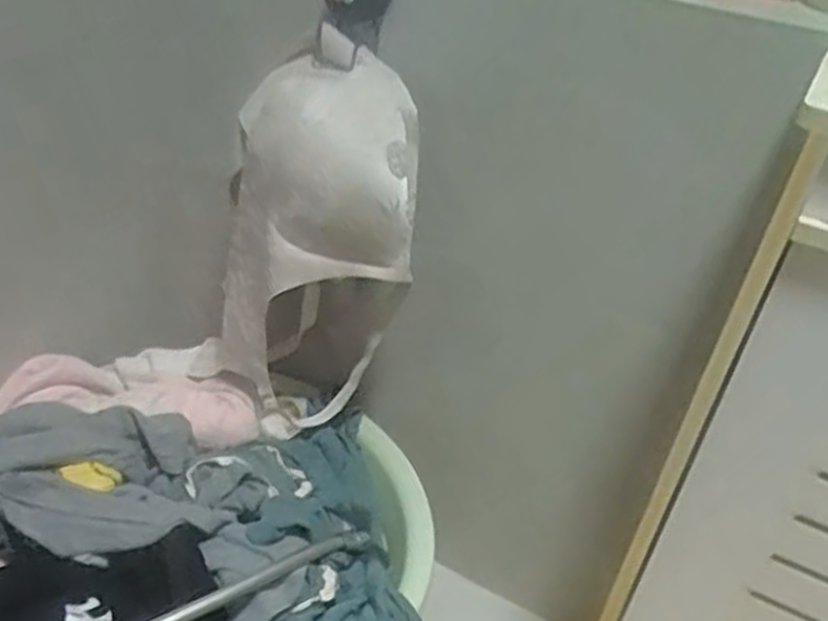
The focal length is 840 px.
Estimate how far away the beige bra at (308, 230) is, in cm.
80.5
